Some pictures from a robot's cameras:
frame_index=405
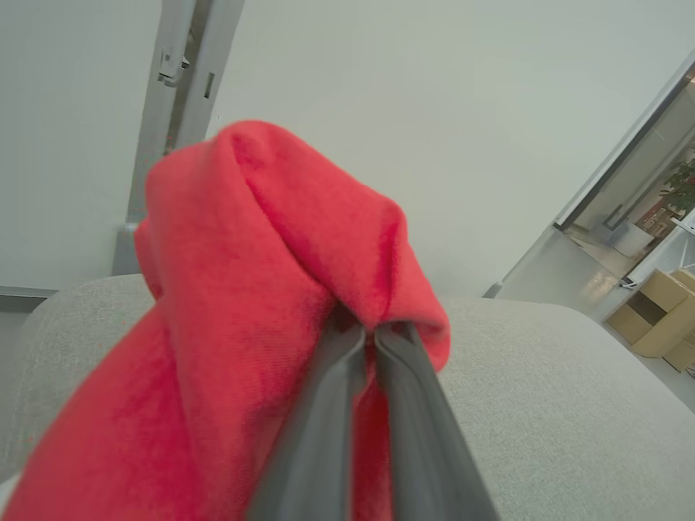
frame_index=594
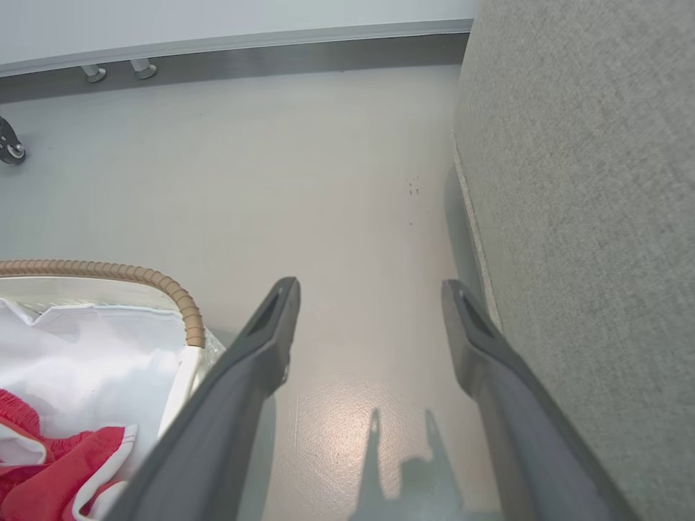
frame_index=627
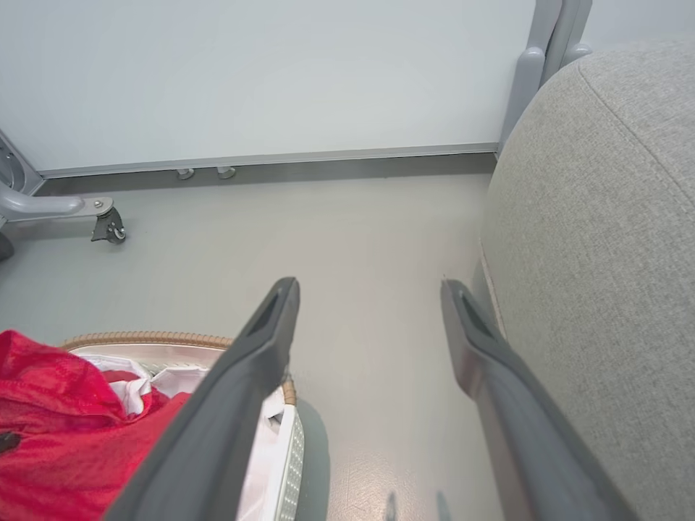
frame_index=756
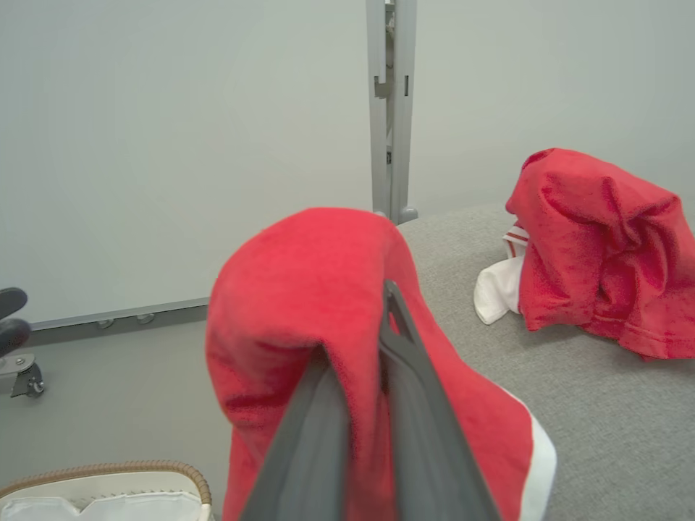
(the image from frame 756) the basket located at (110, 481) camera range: 42.7 cm
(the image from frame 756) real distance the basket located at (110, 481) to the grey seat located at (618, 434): 53.0 cm
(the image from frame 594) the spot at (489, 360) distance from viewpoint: 7.6 cm
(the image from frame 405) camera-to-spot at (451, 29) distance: 57.5 cm
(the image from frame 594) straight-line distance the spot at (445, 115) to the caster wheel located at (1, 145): 65.1 cm
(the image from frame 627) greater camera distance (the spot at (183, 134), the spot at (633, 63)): the spot at (183, 134)
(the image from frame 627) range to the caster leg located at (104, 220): 64.5 cm
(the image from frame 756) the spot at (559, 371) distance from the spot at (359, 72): 57.6 cm
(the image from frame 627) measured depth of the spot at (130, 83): 58.1 cm
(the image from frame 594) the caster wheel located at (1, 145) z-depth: 50.7 cm
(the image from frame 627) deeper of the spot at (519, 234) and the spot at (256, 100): the spot at (256, 100)
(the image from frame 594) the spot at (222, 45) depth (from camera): 53.1 cm
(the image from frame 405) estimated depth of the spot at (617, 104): 83.1 cm
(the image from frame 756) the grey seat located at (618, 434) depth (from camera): 21.2 cm
